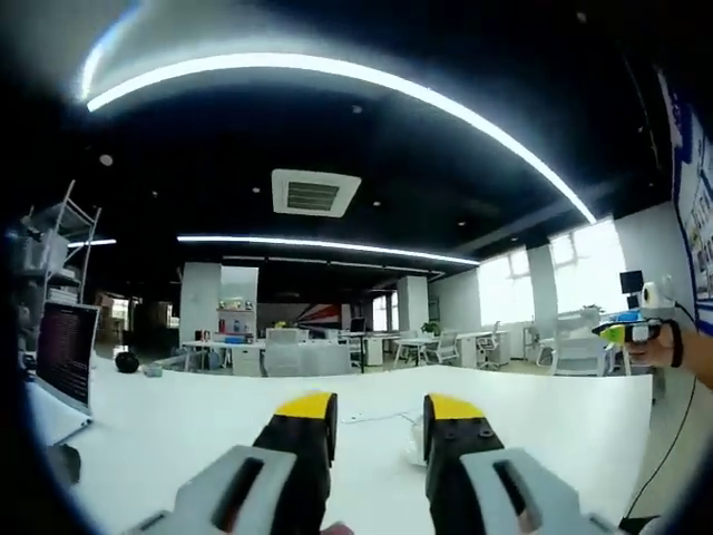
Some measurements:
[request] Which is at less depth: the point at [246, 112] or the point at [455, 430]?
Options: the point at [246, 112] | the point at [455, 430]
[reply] the point at [455, 430]
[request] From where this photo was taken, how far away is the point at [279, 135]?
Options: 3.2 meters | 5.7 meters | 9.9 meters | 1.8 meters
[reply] 1.8 meters
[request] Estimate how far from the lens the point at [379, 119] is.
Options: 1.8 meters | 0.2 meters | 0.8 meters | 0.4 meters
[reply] 1.8 meters
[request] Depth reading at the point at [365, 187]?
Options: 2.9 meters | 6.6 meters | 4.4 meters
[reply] 2.9 meters
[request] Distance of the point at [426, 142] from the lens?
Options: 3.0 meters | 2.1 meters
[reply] 2.1 meters
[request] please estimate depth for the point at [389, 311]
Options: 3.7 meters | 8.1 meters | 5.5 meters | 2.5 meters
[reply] 5.5 meters
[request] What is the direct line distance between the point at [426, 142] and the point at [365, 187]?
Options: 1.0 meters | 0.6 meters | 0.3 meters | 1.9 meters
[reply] 1.0 meters
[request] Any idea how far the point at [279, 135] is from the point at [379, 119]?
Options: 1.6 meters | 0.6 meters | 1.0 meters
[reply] 1.0 meters
